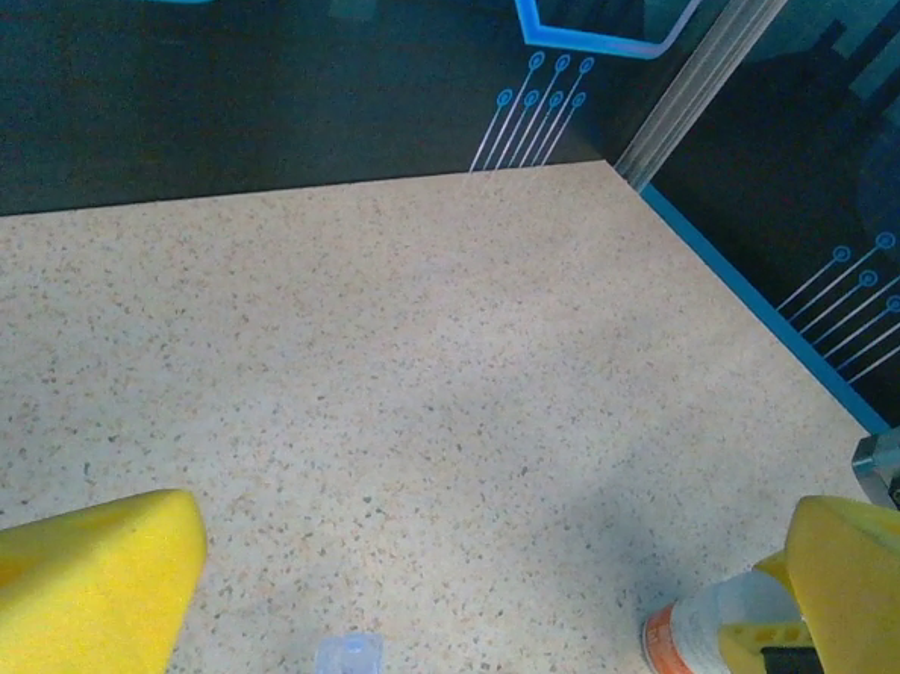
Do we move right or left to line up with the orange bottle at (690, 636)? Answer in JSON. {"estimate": "right"}
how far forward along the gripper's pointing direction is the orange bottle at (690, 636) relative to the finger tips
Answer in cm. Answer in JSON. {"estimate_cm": 13.3}
